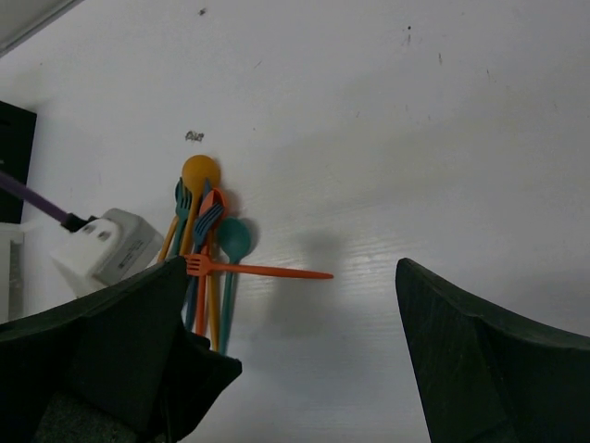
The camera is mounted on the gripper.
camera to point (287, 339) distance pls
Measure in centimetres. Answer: around 35.3 cm
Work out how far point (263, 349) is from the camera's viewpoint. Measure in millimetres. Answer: around 363 mm
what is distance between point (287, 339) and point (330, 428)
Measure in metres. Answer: around 0.086 m
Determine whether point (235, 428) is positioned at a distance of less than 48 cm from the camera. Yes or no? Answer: yes
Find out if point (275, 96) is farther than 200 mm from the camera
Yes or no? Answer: yes
